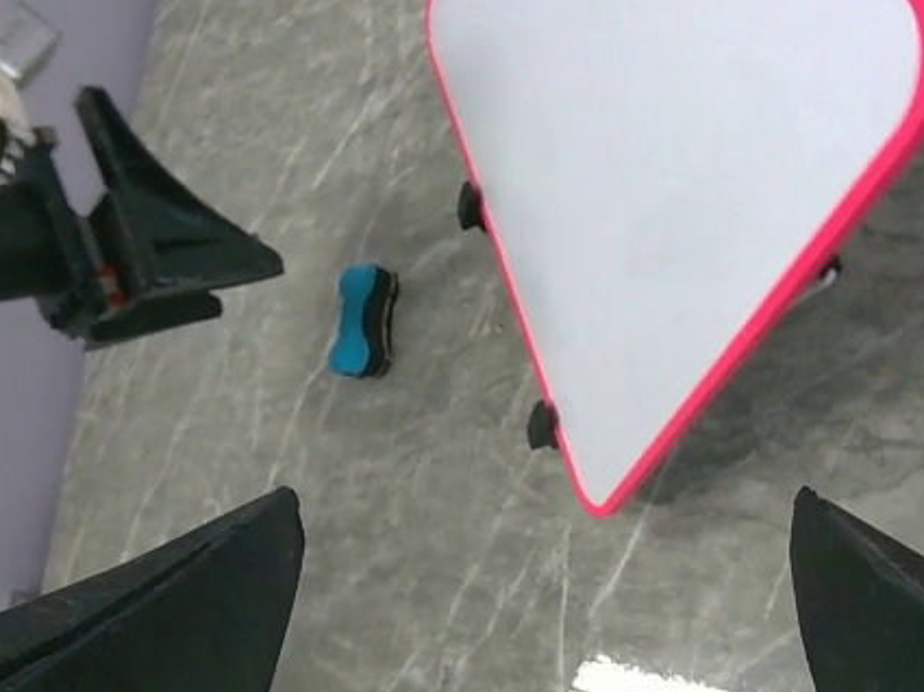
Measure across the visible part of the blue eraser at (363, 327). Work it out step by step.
Actual size ≈ 7.2 cm
Endpoints: (357, 377), (371, 265)
Size in the image = √((371 − 357)² + (377 − 265)²) = 113 px
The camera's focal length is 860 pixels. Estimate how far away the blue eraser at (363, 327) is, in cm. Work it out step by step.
Distance = focal length × actual size / size in the image = 860 × 7.2 / 113 = 54.8 cm
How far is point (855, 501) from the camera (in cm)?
36.6
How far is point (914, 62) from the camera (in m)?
0.19
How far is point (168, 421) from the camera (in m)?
0.70
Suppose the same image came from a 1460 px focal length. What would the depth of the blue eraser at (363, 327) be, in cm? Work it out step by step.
Distance = focal length × actual size / size in the image = 1460 × 7.2 / 113 = 93.0 cm
